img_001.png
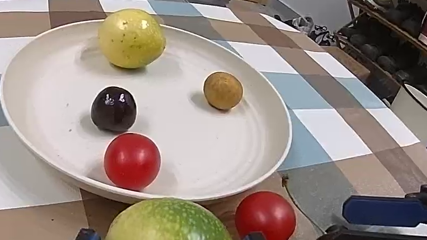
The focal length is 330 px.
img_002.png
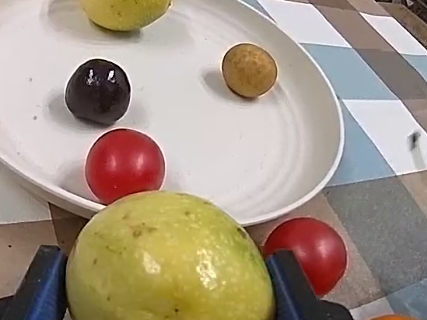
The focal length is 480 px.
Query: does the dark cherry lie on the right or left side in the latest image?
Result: Left
